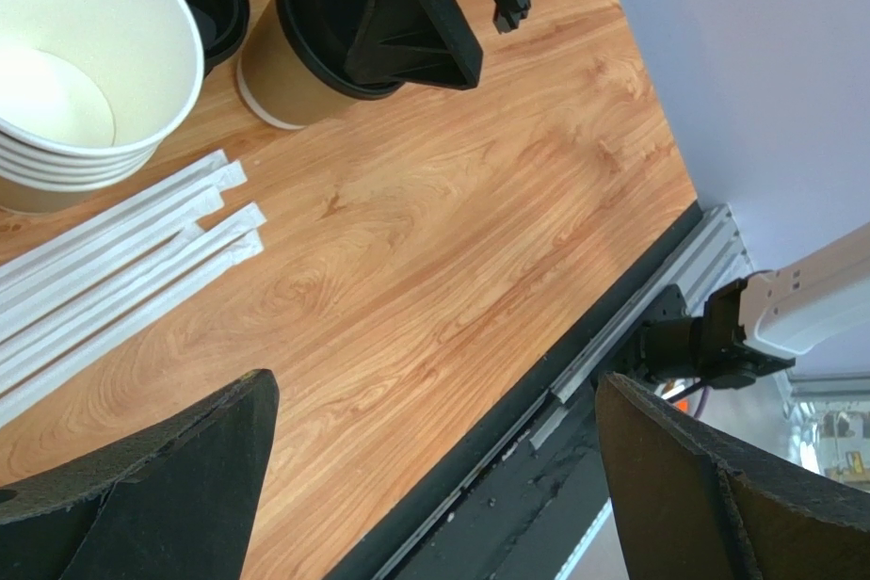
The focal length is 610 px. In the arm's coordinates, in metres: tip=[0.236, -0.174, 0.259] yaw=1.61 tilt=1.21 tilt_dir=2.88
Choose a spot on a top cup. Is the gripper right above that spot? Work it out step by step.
Top cup: at (59, 44)
Spot straight below the gripper: (161, 420)
Gap right in the image ≈ -0.082 m
Gap up in the image ≈ 0.135 m
Image right, in the arm's axes = (cos(yaw), sin(yaw)) = (cos(1.61), sin(1.61)) = (-0.039, 0.999)
Image up, in the arm's axes = (-sin(yaw), cos(yaw)) = (-0.999, -0.039)
Move = gap right × image right + gap up × image up = -0.082 × (-0.039, 0.999) + 0.135 × (-0.999, -0.039) = (-0.132, -0.087) m
Goal = tip + move = (0.236, -0.174) + (-0.132, -0.087) = (0.104, -0.261) m
Length of the move = √((-0.132)² + (-0.087)²) = 0.158 m
Lined up (within 0.02 m)? 0.158 ≥ 0.02, so no
